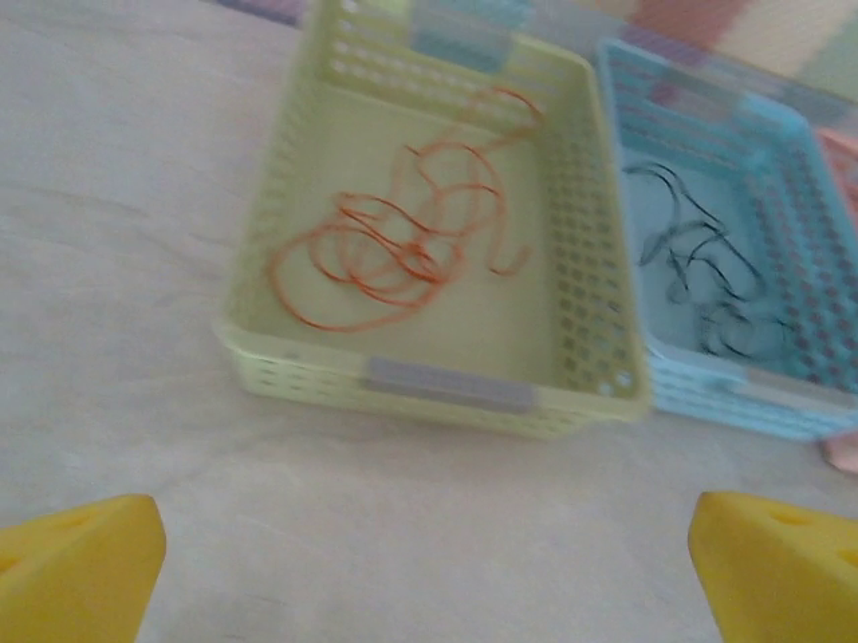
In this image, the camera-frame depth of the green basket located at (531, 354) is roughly 0.349 m.
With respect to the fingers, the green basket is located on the right.
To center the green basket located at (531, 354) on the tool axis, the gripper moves 0.073 m right and 0.099 m down.
